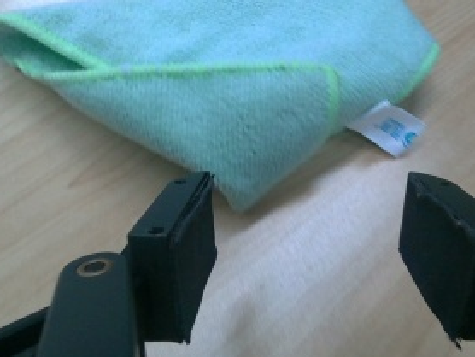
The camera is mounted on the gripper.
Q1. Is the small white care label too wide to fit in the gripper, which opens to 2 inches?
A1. No.

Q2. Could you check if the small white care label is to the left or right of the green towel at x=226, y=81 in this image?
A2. Right.

